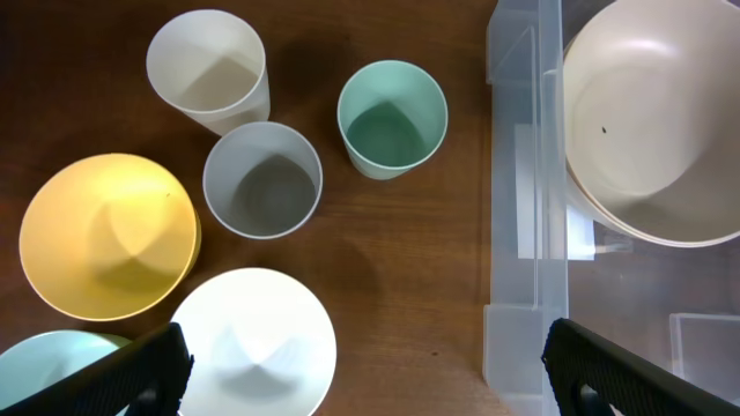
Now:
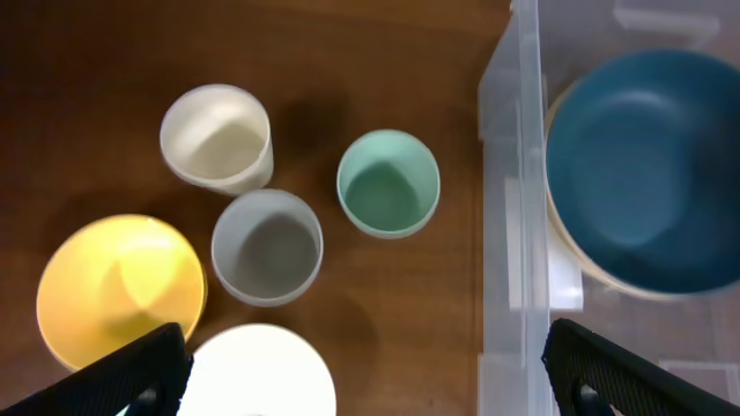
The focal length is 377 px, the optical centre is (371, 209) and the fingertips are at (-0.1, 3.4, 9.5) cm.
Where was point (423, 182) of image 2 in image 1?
[429, 119]
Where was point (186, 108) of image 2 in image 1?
[176, 34]
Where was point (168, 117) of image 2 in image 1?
[156, 42]
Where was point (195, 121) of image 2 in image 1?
[188, 54]
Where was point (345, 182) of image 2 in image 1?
[346, 119]
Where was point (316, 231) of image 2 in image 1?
[315, 166]
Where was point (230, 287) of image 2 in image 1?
[223, 223]
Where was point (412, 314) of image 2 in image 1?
[415, 262]
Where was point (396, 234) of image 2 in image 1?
[400, 170]
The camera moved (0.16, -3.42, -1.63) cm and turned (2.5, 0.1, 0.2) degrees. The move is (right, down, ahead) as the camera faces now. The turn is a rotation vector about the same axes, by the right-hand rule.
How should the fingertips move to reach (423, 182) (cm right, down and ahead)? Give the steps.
Match in image 1: (429, 119)
Lens distortion: small
With the camera's turn undone = (429, 119) rotated by (-2.5, -0.1, -0.2) degrees = (428, 136)
Parallax in y = 136 - 182 = -46 px
Pixels from centre = 136 - 209 = -73 px
Depth = (focal length × move down - pixels from centre × move ahead) / parallax = (377 × (-3.42) - (-73) × (-1.63)) / (-46) = (-1289.34 - 118.99) / (-46) = -1408.33 / (-46) = 30.6 cm
Right of the camera = (x - centre x) × depth / focal length = (423 - 371) × 30.6 / 377 = 4.2 cm
Down from the camera = (y - centre y) × depth / focal length = (182 - 209) × 30.6 / 377 = -2.2 cm
Offset = (right, down, depth) - fingertips = (4.2, -2.2, 30.6) - (-0.1, 3.4, 9.5) = (4.3, -5.6, 21.1) cm
If I closed now, would that point be between the fingertips? no
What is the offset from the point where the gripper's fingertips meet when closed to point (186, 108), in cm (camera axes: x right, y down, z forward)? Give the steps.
Match in image 1: (176, 34)
Lens distortion: small
With the camera's turn undone = (176, 34) rotated by (-2.5, -0.1, -0.2) degrees = (178, 54)
Parallax in y = 54 - 108 = -54 px
Pixels from centre = 54 - 209 = -155 px
Depth = (focal length × move down - pixels from centre × move ahead) / parallax = (377 × (-3.42) - (-155) × (-1.63)) / (-54) = (-1289.34 - 252.65) / (-54) = -1541.99 / (-54) = 28.6 cm
Right of the camera = (x - centre x) × depth / focal length = (186 - 371) × 28.6 / 377 = -14.0 cm
Down from the camera = (y - centre y) × depth / focal length = (108 - 209) × 28.6 / 377 = -7.7 cm
Offset = (right, down, depth) - fingertips = (-14.0, -7.7, 28.6) - (-0.1, 3.4, 9.5) = (-13.9, -11.1, 19.1) cm
If I closed now, would that point be between the fingertips? no
